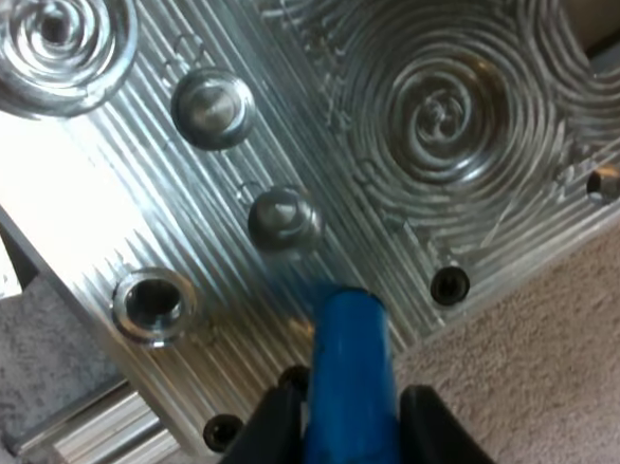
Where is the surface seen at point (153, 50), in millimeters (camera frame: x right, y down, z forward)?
(-33, -39, 140)

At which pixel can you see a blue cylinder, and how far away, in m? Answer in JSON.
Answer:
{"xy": [349, 387], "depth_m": 0.109}

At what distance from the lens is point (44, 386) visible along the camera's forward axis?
0.209 metres

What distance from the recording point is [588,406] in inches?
9.62

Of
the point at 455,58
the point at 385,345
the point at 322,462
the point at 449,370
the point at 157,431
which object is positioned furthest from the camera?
the point at 449,370

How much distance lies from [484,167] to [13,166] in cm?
10.7

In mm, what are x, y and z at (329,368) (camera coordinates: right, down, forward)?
(4, 25, 116)

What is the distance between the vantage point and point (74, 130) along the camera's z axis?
0.140 metres

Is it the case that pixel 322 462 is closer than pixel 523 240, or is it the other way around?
pixel 322 462

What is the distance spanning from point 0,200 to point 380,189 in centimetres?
8.5

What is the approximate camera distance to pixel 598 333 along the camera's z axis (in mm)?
239

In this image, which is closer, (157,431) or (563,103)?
(563,103)

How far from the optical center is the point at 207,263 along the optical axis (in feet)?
0.494

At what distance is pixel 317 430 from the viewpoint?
10.0 cm

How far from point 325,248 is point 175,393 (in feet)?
0.165

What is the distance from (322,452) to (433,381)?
14.5 centimetres

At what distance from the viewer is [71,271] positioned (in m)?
0.146

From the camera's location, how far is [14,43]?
14.0cm
